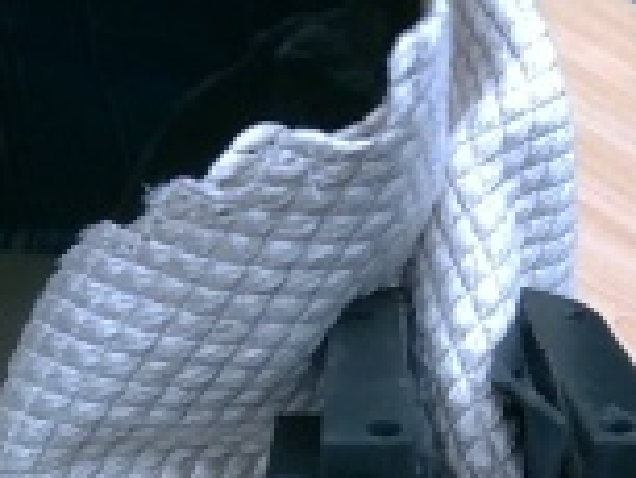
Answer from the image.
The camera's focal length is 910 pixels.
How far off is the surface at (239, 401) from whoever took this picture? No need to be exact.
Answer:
10 cm
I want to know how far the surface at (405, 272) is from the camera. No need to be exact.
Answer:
11 cm
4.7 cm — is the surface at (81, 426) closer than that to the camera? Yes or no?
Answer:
No
